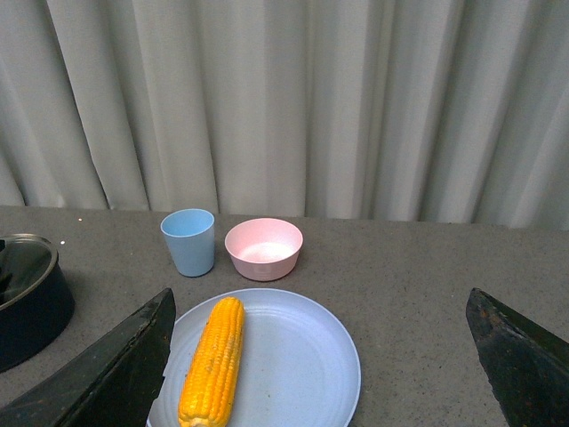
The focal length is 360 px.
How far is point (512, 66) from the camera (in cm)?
53.9
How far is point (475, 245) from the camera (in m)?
0.614
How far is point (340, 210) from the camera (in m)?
0.699
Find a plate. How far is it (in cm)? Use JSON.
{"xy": [299, 371], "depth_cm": 39.4}
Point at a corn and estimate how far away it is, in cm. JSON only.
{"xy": [208, 391], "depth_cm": 32.4}
